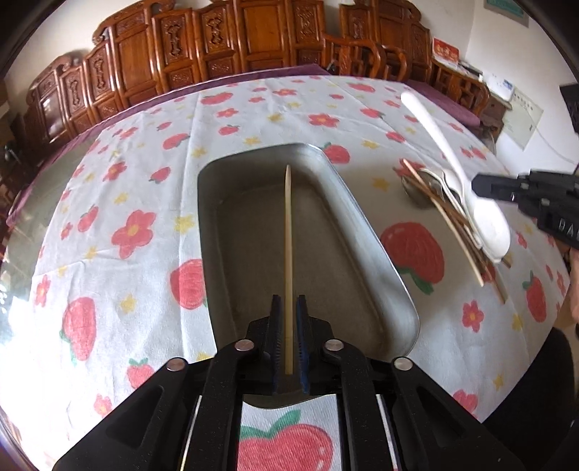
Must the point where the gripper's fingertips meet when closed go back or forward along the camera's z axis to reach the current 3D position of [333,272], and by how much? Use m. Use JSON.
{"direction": "forward", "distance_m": 0.065}

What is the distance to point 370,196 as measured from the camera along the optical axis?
9.67 inches

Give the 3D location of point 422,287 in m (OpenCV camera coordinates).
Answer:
(0.128, 0.039, 0.185)

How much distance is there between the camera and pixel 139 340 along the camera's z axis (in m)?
0.158

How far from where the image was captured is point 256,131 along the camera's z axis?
32.4 centimetres

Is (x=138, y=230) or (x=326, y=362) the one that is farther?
(x=138, y=230)

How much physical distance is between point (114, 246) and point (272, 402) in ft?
0.817

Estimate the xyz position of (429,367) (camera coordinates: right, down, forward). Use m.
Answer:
(0.122, 0.106, 0.145)

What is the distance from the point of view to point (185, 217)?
0.231 meters

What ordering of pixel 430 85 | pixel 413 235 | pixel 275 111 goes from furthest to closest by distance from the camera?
pixel 430 85 > pixel 275 111 > pixel 413 235

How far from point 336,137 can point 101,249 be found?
1.224 ft

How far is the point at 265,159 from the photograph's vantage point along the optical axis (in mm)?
215

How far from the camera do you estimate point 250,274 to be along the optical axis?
7.63 inches

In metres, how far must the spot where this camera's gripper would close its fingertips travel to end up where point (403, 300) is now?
0.076

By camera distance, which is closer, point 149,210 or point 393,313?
point 393,313

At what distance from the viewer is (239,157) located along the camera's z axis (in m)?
0.204

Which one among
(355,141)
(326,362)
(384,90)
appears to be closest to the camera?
(326,362)

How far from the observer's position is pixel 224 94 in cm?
44.0

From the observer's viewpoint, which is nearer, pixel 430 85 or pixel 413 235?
pixel 413 235

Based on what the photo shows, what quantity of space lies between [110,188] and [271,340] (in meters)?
0.366

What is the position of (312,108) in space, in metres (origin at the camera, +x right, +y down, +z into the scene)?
(0.045, -0.270, 0.373)

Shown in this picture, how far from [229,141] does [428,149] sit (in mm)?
341

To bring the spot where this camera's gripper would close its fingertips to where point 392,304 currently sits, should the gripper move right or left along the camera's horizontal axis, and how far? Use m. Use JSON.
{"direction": "right", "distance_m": 0.077}

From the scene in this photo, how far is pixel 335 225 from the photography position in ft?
0.726

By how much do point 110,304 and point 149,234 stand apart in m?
0.093

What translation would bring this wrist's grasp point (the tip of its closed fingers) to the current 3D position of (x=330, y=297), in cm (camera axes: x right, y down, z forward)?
(3.6, 0.8, 5.2)

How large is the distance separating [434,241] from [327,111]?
31.0 cm
